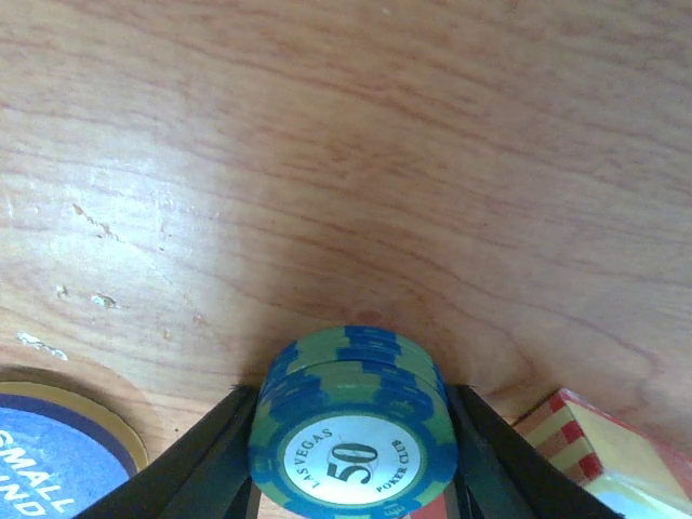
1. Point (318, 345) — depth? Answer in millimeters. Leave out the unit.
81
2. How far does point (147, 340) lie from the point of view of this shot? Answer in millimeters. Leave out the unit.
86
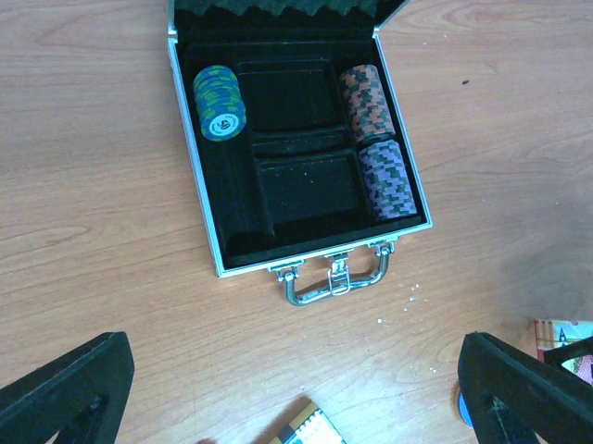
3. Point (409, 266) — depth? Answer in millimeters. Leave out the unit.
366
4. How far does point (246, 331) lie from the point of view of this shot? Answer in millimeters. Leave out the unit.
307
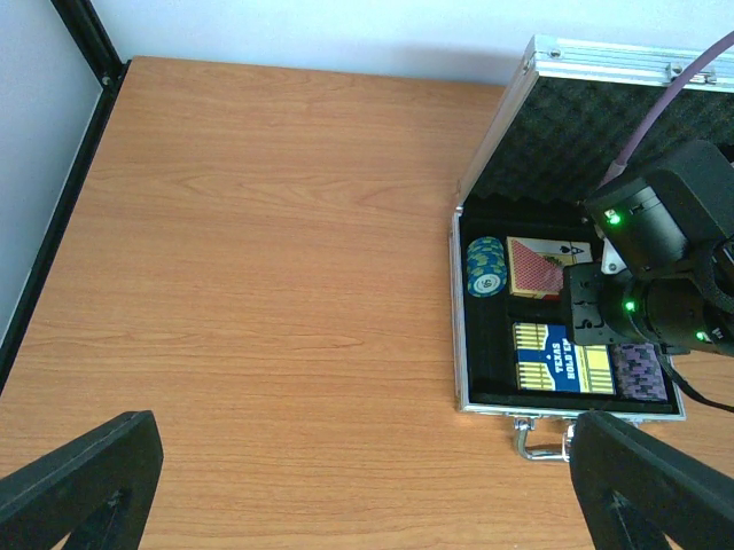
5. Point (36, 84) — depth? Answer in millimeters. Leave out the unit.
492
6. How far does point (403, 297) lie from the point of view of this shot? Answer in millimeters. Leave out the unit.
469
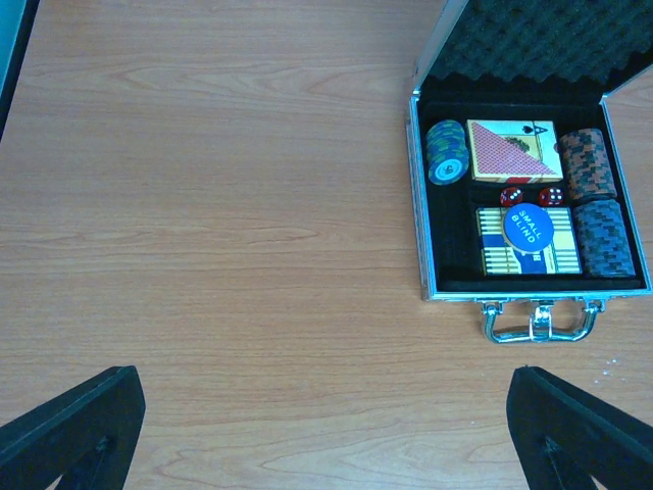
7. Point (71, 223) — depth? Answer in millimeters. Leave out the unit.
382
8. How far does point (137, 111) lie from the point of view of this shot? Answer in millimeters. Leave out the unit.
420
